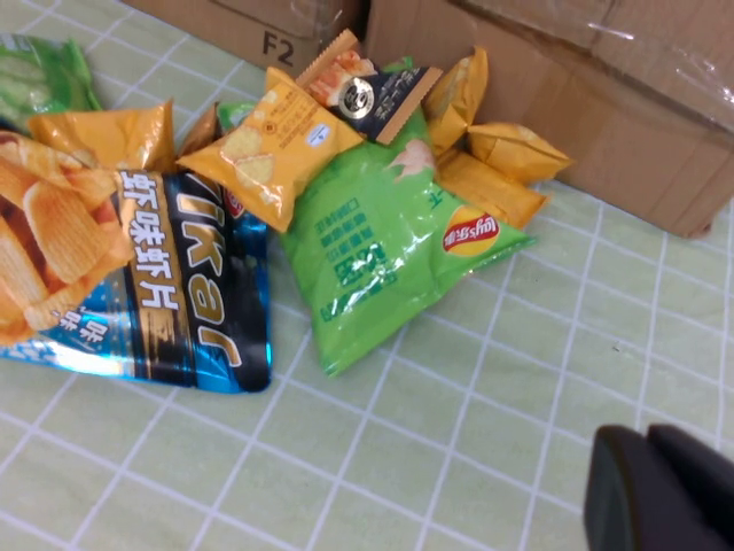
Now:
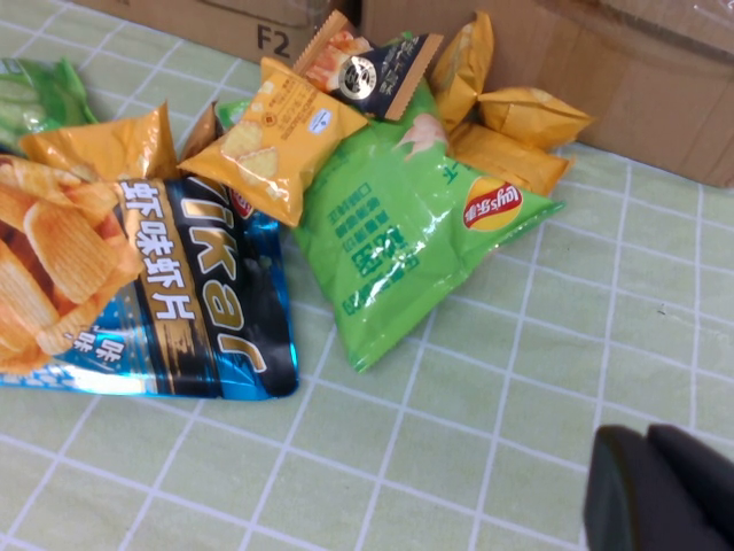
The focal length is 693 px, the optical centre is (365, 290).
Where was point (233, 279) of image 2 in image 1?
[218, 275]
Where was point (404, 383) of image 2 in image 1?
[370, 391]
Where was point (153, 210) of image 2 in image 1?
[148, 201]
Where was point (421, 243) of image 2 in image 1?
[400, 261]
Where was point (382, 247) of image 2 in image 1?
[364, 261]
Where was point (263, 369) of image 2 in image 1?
[238, 363]
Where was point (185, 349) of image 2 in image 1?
[166, 337]
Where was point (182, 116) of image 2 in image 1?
[183, 110]
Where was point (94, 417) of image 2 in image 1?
[71, 393]
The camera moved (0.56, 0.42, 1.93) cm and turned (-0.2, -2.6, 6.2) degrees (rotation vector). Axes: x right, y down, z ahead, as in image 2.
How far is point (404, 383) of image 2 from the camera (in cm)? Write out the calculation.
Match in image 1: (370, 391)
Lens distortion: small
With the camera's turn undone = (370, 391) rotated by (0.2, 2.6, -6.2) degrees = (412, 386)
Parallax in x = 412 − 404 = 8 px, too small to triangulate
Depth ≈ 36.6 cm
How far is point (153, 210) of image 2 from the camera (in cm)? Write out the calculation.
Match in image 1: (148, 201)
Lens distortion: small
With the camera's turn undone = (148, 201) rotated by (0.2, 2.6, -6.2) degrees = (174, 222)
Parallax in x = 174 − 153 = 21 px
Pixels from centre = 174 − 365 = -191 px
Depth = (focal length × move right − pixels from centre × move ahead) ÷ parallax = (693 × 0.56 − (-191) × 1.93) ÷ 21 = (388.08 − (-368.63)) ÷ 21 = 756.71 ÷ 21 = 36.0 cm
